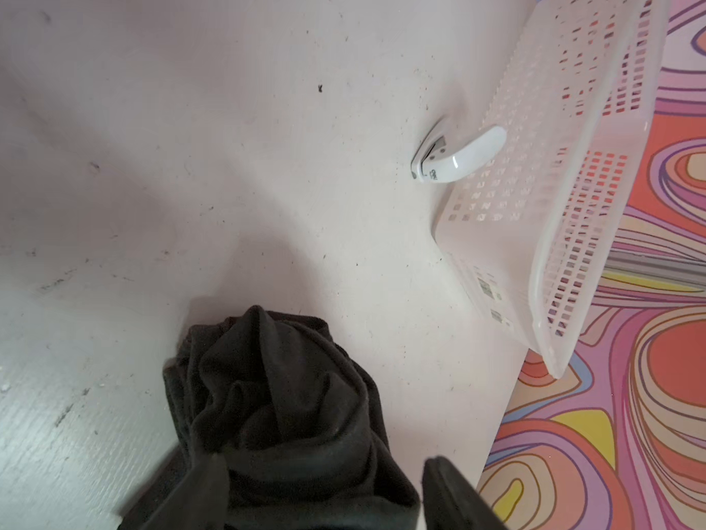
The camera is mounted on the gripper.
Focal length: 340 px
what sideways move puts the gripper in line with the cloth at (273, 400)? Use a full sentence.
The left/right gap between the gripper fingers and the cloth at (273, 400) measures 2.0 cm left.

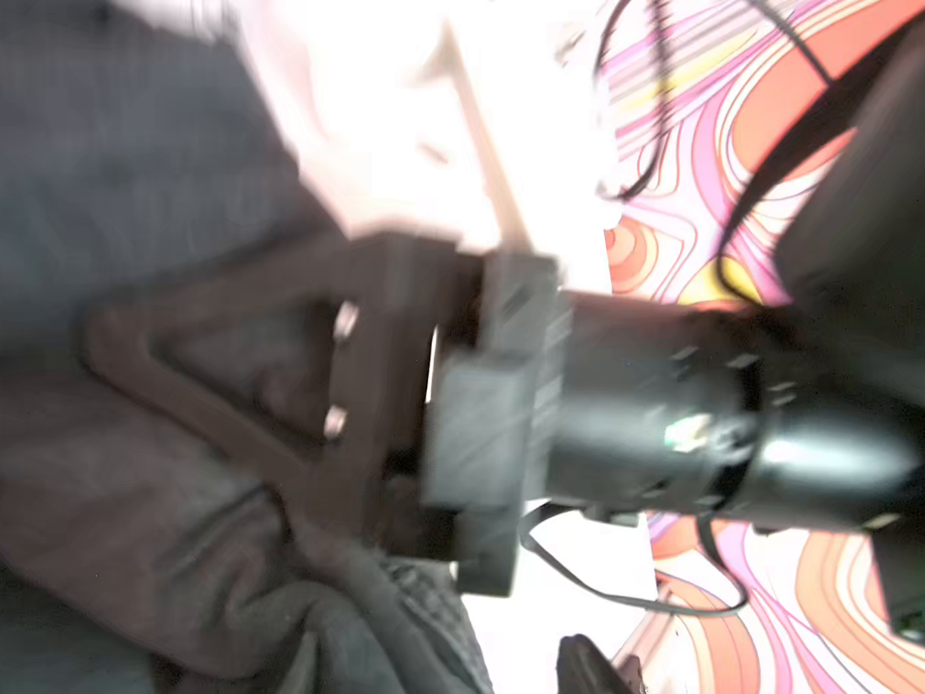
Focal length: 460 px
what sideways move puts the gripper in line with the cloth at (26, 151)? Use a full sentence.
The left/right gap between the gripper fingers and the cloth at (26, 151) measures 8.3 cm left.

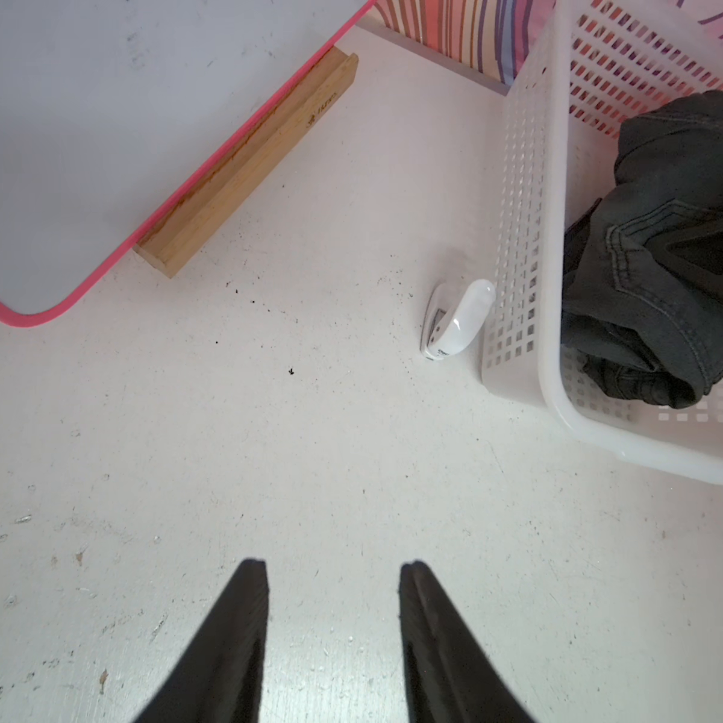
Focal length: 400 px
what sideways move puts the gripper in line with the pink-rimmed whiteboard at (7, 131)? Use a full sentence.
The left/right gap between the gripper fingers and the pink-rimmed whiteboard at (7, 131) measures 10.2 cm left.

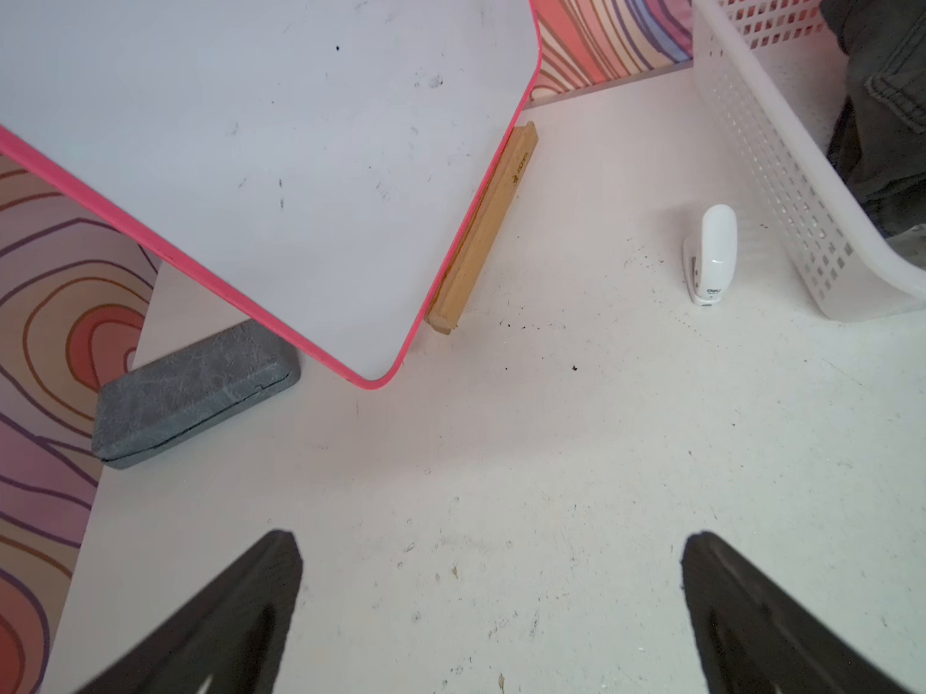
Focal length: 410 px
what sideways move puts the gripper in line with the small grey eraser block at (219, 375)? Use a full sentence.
The left/right gap between the gripper fingers and the small grey eraser block at (219, 375) measures 21.8 cm left.

